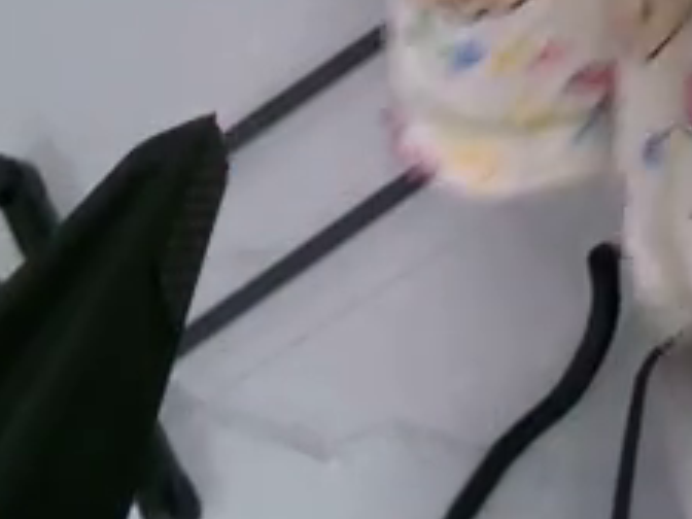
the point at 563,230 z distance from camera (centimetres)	84
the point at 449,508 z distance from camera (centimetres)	81
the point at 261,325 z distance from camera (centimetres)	91
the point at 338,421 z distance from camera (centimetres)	86
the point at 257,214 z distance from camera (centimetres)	95
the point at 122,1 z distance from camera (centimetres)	108
